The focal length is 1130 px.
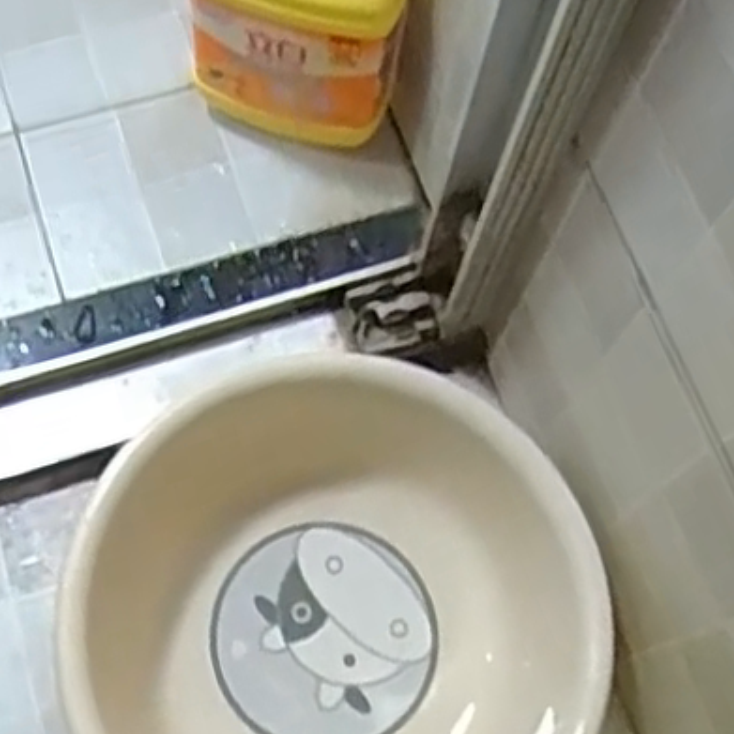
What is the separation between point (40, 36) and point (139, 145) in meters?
0.137

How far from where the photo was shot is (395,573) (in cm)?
77.7

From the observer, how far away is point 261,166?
88.8 cm

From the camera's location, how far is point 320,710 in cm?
74.9

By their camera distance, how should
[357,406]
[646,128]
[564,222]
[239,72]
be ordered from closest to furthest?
1. [646,128]
2. [564,222]
3. [357,406]
4. [239,72]

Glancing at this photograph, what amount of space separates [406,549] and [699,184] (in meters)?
0.367

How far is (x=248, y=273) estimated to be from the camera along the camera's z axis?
819 millimetres

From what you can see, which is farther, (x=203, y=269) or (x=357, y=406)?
(x=203, y=269)

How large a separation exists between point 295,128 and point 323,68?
84mm

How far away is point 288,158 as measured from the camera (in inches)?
34.78

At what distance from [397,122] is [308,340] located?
0.176 m

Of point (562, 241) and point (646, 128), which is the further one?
point (562, 241)

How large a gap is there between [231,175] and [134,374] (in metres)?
0.173

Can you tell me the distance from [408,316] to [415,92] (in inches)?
6.33

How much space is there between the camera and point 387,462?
2.515 feet

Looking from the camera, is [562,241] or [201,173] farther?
[201,173]

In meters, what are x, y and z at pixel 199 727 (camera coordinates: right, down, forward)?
(-0.108, 0.233, 0.728)

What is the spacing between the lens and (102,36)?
956mm

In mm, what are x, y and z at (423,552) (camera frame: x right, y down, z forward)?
(37, 125, 769)

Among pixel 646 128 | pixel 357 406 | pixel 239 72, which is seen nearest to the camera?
pixel 646 128

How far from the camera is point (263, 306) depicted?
79.7 cm

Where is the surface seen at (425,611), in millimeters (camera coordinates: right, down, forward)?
(39, 165, 770)

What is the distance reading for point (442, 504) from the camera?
2.497 ft
